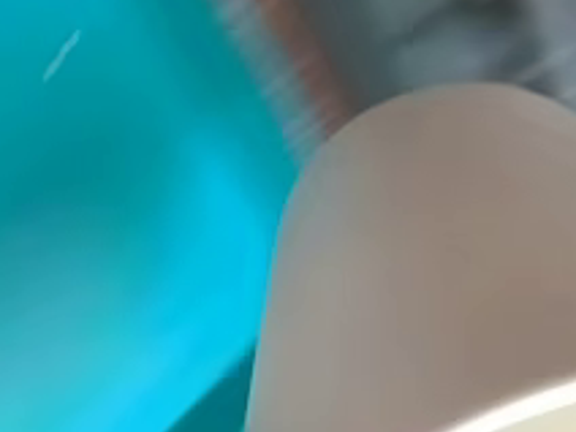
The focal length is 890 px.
The surface at (x=131, y=316) is less than 200 millimetres from camera, true?
=> no
How far is the surface at (x=360, y=316) from where the picture was taken?
=> I'd estimate 87 millimetres.
Tell me the distance between the camera and the surface at (x=72, y=262).
=> Depth: 248 millimetres.
